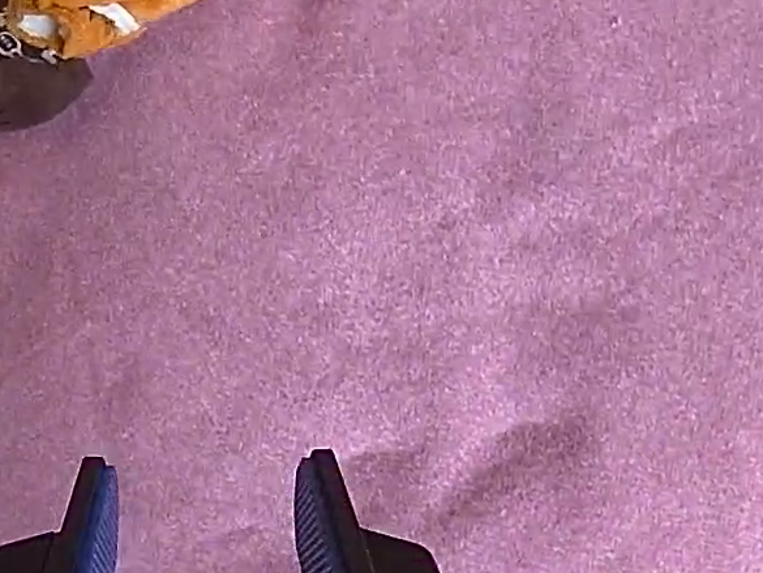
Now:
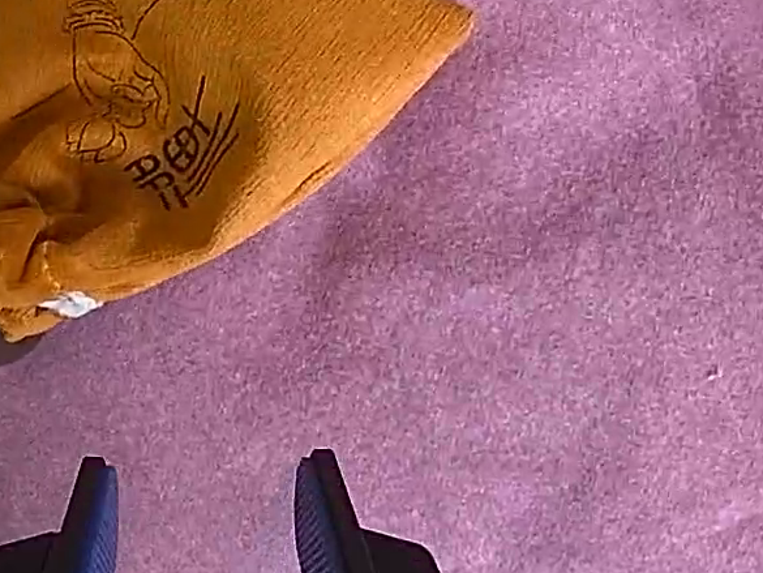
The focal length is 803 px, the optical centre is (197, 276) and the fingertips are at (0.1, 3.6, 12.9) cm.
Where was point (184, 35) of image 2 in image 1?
out of view
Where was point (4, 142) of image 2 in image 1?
out of view
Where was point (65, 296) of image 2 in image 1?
[113, 4]
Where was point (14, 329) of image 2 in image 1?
[73, 29]
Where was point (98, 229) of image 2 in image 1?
out of view
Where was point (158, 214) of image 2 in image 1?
out of view
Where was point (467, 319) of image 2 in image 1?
[419, 16]
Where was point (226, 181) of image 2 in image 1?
out of view
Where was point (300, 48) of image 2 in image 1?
out of view
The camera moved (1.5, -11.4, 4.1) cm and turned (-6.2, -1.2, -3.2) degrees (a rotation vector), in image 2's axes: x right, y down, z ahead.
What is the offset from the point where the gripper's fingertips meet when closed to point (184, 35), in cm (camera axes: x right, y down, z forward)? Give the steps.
Match in image 1: out of view, so can't triangulate
Depth: about 18.4 cm
Right of the camera: about -0.3 cm
Down from the camera: about -5.7 cm
Offset = (right, down, depth) - fingertips = (-0.3, -5.7, 18.4) - (0.1, 3.6, 12.9) = (-0.4, -9.3, 5.5) cm
If I closed now, would that point be between the fingertips? no
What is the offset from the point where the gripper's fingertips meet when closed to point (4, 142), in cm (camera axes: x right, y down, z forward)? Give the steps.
Match in image 1: out of view, so can't triangulate
Depth: about 19.6 cm
Right of the camera: about -4.9 cm
Down from the camera: about -3.4 cm
Offset = (right, down, depth) - fingertips = (-4.9, -3.4, 19.6) - (0.1, 3.6, 12.9) = (-5.0, -7.0, 6.7) cm
If I closed now, would that point be between the fingertips? no
